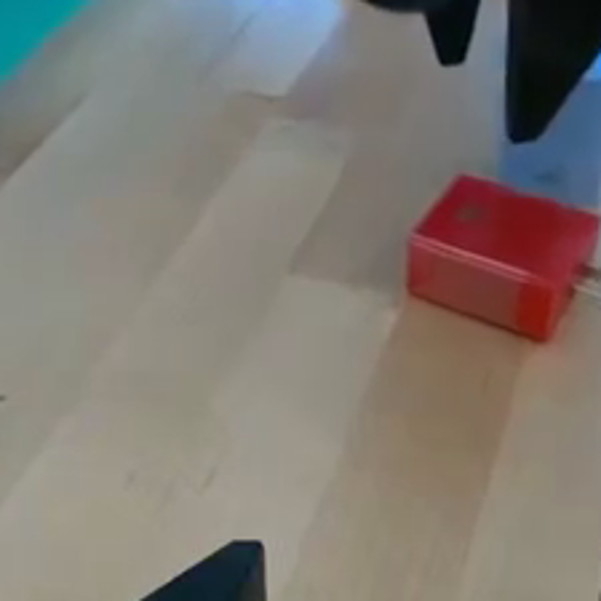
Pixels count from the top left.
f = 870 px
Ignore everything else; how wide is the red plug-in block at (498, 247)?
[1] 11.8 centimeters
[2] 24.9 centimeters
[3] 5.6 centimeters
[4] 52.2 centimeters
[3]
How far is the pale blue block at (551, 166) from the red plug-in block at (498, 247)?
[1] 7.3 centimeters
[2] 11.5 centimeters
[1]
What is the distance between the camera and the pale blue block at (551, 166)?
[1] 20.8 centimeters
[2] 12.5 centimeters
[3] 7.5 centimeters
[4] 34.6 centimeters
[4]
